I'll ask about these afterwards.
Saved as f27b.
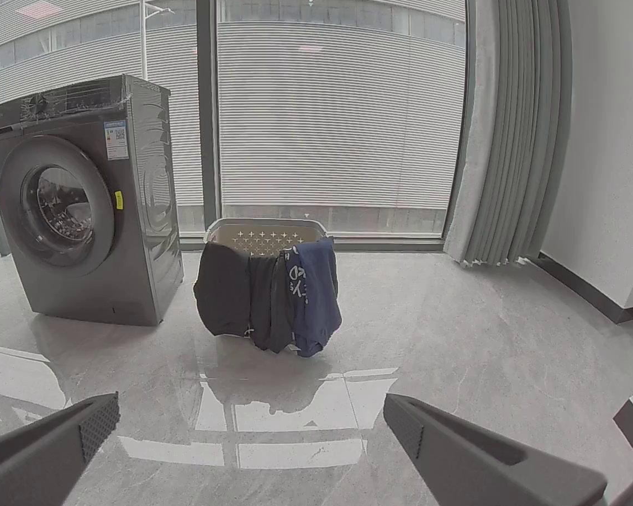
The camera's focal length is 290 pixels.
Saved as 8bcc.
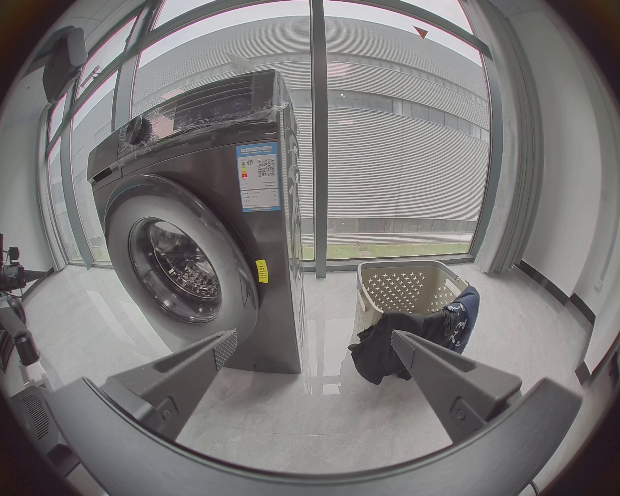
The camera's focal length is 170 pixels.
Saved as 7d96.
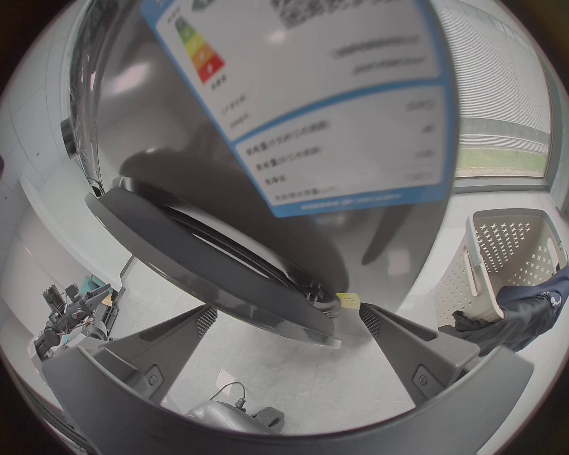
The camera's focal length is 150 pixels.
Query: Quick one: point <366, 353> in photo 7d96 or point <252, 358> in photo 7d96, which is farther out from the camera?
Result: Point <252, 358> in photo 7d96.
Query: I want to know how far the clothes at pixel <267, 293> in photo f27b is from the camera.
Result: 31.2 inches.
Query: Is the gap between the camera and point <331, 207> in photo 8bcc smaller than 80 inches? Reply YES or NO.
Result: YES.
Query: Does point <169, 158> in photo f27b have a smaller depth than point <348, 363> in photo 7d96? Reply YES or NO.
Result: NO.
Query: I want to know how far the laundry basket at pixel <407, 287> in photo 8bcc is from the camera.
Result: 24.9 inches.
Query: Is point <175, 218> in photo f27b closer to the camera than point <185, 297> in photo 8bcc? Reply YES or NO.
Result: NO.
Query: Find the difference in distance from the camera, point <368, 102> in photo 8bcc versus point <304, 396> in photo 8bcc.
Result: 12.4 inches.
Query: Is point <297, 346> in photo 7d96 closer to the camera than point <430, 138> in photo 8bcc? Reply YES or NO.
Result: YES.
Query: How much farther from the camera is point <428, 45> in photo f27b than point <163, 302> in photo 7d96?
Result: 14.5 inches.
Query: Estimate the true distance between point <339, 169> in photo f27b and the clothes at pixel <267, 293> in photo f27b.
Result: 40.1 inches.
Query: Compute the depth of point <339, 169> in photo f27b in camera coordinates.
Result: 62.4 inches.
